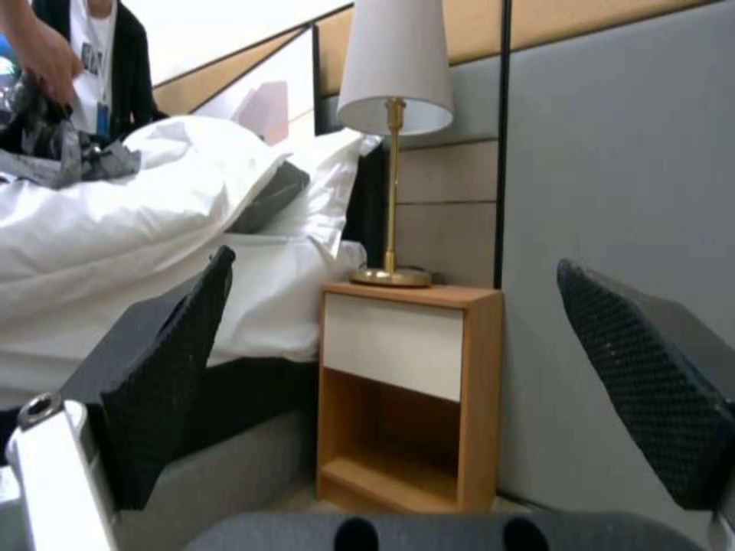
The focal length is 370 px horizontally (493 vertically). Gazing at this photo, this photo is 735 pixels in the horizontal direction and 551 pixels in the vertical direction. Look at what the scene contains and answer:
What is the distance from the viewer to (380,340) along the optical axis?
32.94 inches

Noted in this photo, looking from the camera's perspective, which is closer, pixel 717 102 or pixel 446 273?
pixel 717 102

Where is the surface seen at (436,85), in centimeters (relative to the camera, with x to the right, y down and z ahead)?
(15.2, -32.7, 84.6)

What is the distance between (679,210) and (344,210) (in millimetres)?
770

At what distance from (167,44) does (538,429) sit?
2244 millimetres

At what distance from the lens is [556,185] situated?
88.5 centimetres

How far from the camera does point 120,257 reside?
564 mm

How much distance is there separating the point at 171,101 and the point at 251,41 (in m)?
0.69

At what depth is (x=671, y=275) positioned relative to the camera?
0.77 metres

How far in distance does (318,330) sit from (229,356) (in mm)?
246

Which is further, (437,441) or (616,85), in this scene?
(437,441)

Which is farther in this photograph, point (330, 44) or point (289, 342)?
point (330, 44)

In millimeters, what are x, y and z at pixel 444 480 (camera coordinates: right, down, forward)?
(184, 376, 920)

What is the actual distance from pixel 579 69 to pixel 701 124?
249mm

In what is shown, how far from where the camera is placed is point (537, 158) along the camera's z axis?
2.968ft

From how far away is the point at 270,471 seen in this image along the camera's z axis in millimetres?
909

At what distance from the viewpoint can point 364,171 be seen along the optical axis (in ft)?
3.69

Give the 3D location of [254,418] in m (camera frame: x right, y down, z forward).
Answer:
(-0.261, 0.242, 0.846)

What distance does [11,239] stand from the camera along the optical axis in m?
0.46

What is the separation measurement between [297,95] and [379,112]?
38.6 cm

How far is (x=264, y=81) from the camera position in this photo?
1.37 m

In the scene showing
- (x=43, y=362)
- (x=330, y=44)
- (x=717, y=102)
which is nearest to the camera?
(x=43, y=362)

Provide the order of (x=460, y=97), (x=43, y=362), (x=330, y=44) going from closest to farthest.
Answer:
(x=43, y=362)
(x=460, y=97)
(x=330, y=44)
